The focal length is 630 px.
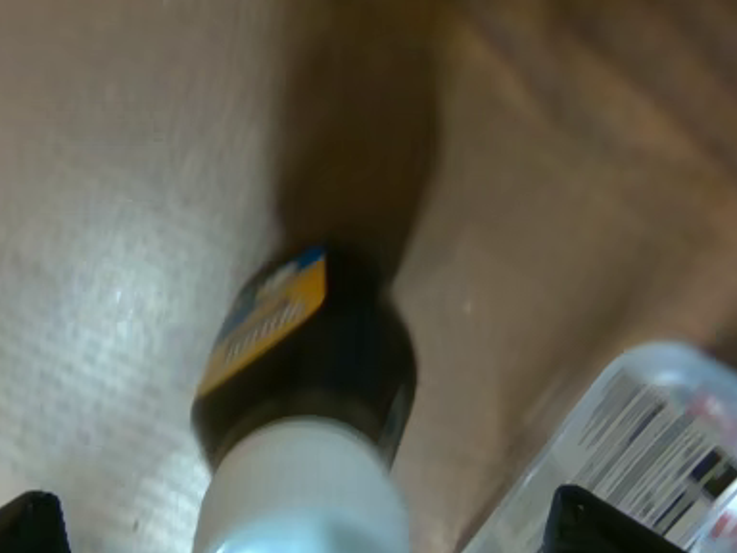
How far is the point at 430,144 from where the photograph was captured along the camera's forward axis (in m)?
0.174

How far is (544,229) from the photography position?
0.603ft

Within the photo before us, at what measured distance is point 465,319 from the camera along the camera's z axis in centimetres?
18.9

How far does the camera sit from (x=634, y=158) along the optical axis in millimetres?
181

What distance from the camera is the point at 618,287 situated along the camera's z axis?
0.191 m

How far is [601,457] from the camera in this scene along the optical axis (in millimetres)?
175

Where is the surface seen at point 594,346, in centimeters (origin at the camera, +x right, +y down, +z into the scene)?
(6.7, 2.1, 19.6)

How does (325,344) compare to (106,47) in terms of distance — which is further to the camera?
(106,47)

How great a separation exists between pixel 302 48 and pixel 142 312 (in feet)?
0.284

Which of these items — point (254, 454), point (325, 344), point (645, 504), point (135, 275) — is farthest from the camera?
point (135, 275)

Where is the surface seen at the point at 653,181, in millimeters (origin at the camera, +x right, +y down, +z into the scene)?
(77, -26, 183)

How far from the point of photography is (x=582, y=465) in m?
0.180

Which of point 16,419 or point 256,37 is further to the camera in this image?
point 16,419

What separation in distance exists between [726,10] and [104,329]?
18.8 centimetres

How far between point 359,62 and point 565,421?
0.408 ft

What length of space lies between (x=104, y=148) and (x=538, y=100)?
11.7cm

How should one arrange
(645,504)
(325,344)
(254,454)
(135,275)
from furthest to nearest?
(135,275) → (645,504) → (325,344) → (254,454)

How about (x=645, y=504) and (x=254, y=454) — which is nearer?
(x=254, y=454)

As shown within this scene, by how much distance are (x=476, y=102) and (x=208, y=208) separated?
7.8 cm

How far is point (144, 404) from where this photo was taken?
0.187m

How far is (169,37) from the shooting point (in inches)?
6.24

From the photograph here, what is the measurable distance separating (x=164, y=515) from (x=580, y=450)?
13.3 cm

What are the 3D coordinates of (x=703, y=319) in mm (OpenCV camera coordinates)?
(98, 13, 197)
